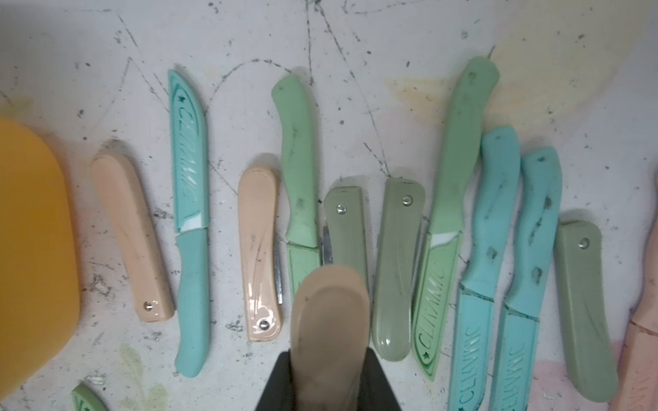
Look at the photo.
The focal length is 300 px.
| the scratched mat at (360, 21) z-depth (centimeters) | 16 |
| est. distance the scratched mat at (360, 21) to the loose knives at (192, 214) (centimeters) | 14 |
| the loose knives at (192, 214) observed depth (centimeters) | 17 |
